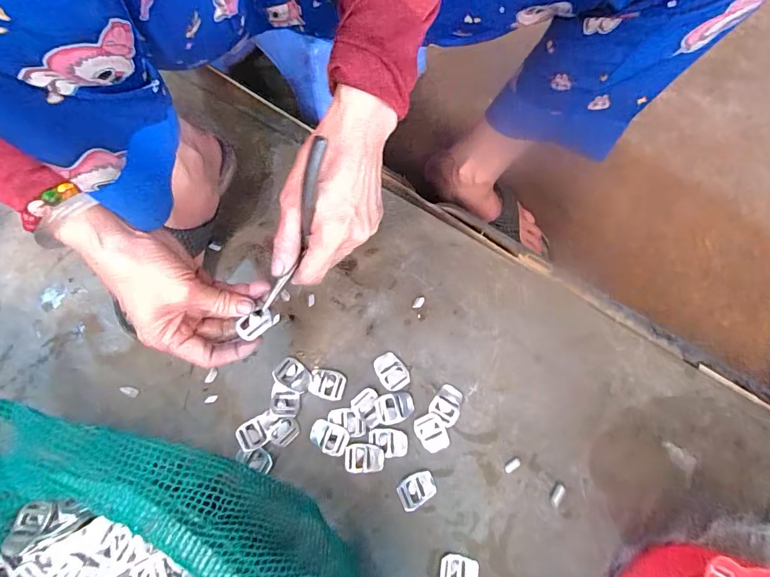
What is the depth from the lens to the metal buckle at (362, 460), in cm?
40.0
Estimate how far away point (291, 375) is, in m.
0.413
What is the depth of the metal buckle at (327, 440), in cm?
40.4
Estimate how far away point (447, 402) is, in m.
0.413
